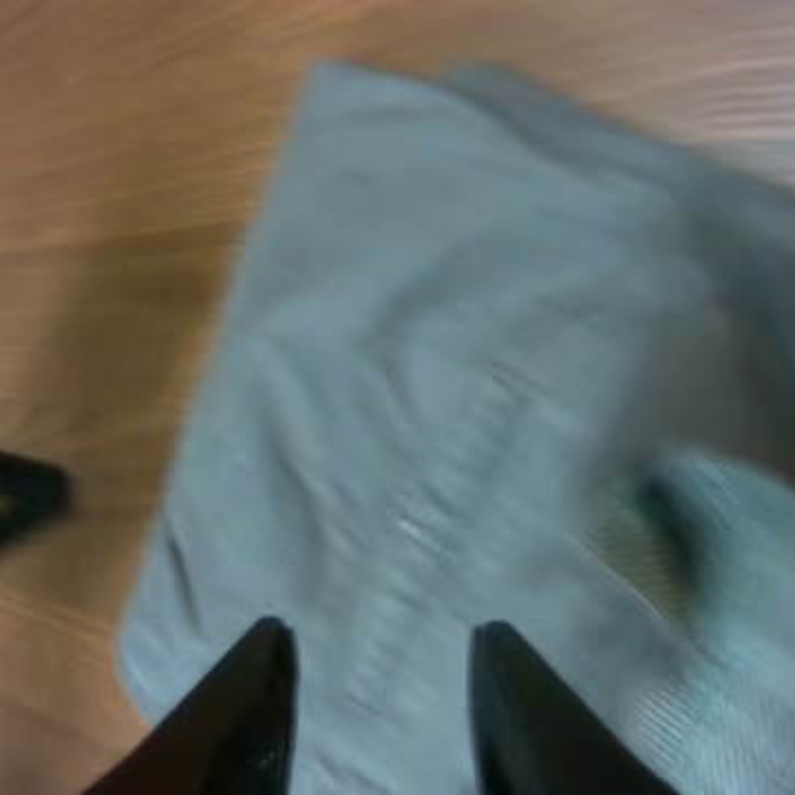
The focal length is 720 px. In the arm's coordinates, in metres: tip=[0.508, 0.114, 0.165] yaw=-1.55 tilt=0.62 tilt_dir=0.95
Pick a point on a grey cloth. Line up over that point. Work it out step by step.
Grey cloth: pixel (610, 411)
Where the gripper would land: (636, 466)
Gap right in the image ≈ -0.009 m
Gap up in the image ≈ 0.018 m
Image right, in the arm's axes = (cos(yaw), sin(yaw)) = (cos(-1.55), sin(-1.55)) = (0.021, -1.000)
Image up, in the arm's axes = (-sin(yaw), cos(yaw)) = (1.000, 0.021)
Move = gap right · image right + gap up · image up = -0.009 · (0.021, -1.000) + 0.018 · (1.000, 0.021) = (0.018, 0.009) m
Goal = tip + move = (0.508, 0.114) + (0.018, 0.009) = (0.526, 0.123) m
Length of the move = √(0.018² + 0.009²) = 0.02012 m
Already lined up (within 0.02 m)? 0.02012 ≥ 0.02, so no
